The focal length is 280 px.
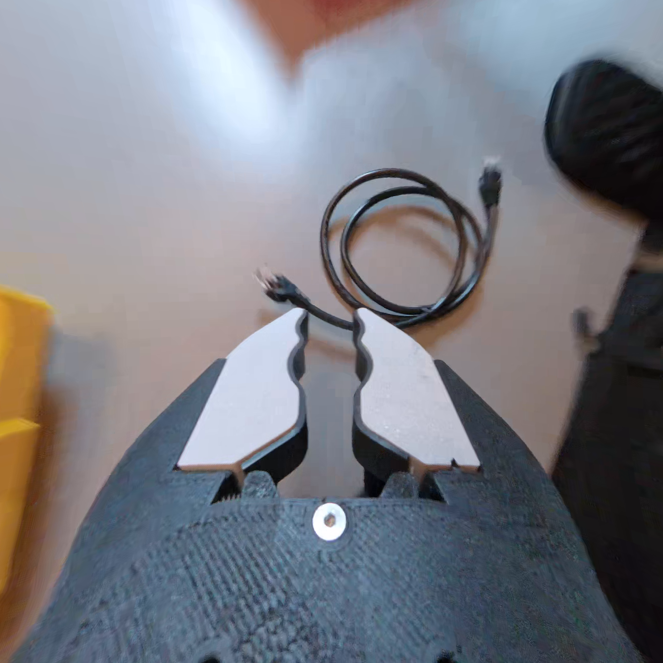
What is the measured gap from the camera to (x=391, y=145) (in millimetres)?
226

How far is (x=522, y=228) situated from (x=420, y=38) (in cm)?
18.7

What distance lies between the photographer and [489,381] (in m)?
0.221

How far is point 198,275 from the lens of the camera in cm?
19.0

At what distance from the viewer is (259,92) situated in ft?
0.694

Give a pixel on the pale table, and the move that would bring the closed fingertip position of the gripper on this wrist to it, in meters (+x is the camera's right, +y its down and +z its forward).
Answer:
(143, 179), offset (-0.128, -0.095, 0.046)

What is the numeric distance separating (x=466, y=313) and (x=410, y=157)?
5.32 inches

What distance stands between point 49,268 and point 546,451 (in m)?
0.379

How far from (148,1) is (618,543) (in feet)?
1.674

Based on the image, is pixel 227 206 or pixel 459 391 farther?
pixel 227 206

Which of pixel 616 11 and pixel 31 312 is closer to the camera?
pixel 31 312

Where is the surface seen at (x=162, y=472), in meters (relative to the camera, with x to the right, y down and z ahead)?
(-0.037, 0.031, 0.061)

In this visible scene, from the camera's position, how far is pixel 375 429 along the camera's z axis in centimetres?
7.1

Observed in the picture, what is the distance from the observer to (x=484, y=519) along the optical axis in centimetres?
5.4

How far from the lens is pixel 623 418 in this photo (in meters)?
0.206

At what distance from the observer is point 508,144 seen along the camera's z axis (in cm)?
24.5

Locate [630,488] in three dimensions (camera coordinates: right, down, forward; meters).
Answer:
(0.208, 0.109, 0.193)

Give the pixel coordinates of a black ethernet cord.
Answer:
[430,308]

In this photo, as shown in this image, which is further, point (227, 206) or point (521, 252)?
point (521, 252)
